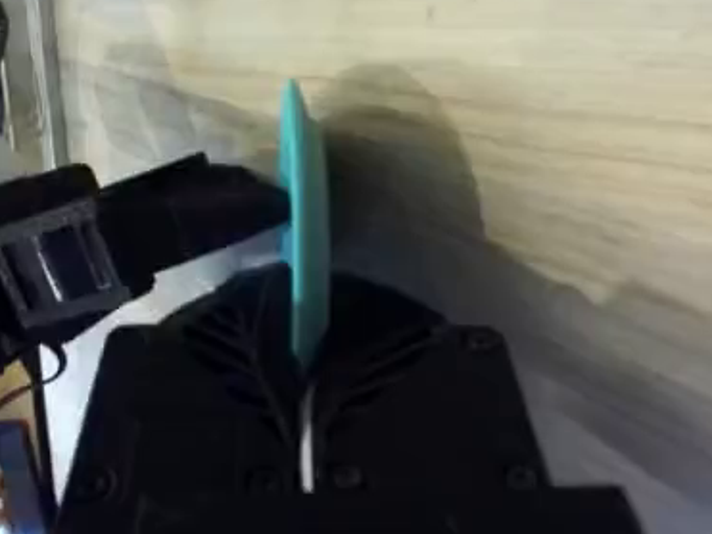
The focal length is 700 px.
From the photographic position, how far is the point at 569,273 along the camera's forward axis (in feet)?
0.572

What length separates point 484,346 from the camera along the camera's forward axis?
15.2cm

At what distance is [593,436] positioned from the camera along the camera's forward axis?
179 mm

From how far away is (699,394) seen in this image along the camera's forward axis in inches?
6.10

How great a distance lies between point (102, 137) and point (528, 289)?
329 millimetres

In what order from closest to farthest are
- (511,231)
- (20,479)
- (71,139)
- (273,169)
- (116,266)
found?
(511,231) < (116,266) < (273,169) < (71,139) < (20,479)

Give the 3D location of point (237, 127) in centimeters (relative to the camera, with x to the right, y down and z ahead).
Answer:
(-5.0, -5.9, 28.9)

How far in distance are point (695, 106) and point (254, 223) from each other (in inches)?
5.75

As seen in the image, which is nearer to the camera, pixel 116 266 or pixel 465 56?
pixel 465 56

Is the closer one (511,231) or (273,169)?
(511,231)

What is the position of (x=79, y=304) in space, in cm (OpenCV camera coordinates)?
(-9.5, 1.3, 23.5)

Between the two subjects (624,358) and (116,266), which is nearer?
(624,358)

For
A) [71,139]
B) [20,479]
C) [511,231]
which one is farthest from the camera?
[20,479]

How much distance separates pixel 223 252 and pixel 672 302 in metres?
0.208

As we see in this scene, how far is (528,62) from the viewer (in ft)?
0.560

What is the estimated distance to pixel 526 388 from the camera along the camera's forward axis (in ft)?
0.643

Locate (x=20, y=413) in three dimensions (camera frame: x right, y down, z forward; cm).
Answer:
(-61.1, 26.8, 124.6)

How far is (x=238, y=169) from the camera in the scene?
0.281 m

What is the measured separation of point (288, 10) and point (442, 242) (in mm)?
104

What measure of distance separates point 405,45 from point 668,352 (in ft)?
0.350

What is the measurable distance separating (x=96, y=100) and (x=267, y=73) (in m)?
0.210

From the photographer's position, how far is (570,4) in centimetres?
15.9

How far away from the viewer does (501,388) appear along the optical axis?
5.54 inches
